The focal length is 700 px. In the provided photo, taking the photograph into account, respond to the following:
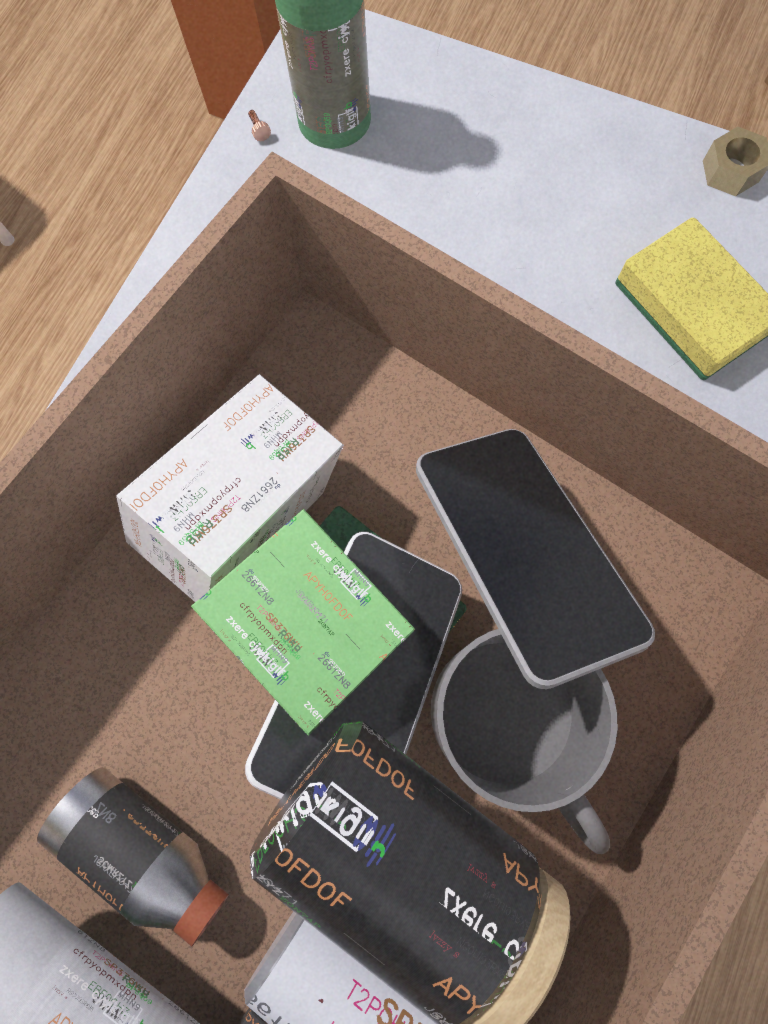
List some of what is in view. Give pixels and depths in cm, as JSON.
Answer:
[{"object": "mug", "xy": [525, 735], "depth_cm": 42.2}, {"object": "nut", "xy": [740, 151], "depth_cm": 52.2}]

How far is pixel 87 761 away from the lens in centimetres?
43.0

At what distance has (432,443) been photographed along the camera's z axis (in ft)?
1.562

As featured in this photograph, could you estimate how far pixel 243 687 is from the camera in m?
0.438

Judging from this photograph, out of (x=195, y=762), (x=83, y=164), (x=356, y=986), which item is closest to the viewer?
(x=356, y=986)

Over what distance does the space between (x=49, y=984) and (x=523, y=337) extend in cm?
39.2

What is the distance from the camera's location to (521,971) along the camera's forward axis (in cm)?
26.8

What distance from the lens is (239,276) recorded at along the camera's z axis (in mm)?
424

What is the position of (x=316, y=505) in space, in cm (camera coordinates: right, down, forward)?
(-4.5, -0.4, 46.7)

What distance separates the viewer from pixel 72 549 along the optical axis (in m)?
0.441

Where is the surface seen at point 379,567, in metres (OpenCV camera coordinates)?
(-0.003, 0.032, 0.405)

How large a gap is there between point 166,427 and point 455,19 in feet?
5.327

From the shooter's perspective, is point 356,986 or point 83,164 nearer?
point 356,986

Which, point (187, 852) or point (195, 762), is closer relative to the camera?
point (187, 852)

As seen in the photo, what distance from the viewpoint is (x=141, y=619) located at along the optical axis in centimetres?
45.1

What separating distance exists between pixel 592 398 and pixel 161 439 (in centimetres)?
27.1

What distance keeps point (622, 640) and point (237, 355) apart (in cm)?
30.8

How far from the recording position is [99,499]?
17.10 inches
